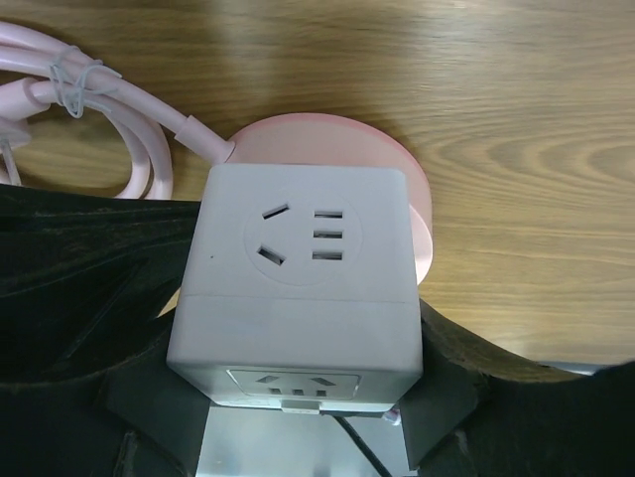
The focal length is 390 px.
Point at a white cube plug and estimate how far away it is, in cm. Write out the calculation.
Pixel: (296, 320)
Opposite edges: (182, 286), (417, 291)
Size in the image = √((417 − 182)² + (291 − 286)²) = 235 px
Physical size ≈ 5.9 cm
Distance from the camera = focal length × physical size / size in the image = 390 × 5.9 / 235 = 9.8 cm
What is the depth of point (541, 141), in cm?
15.8
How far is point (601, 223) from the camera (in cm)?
19.2
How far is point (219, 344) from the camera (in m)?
0.091
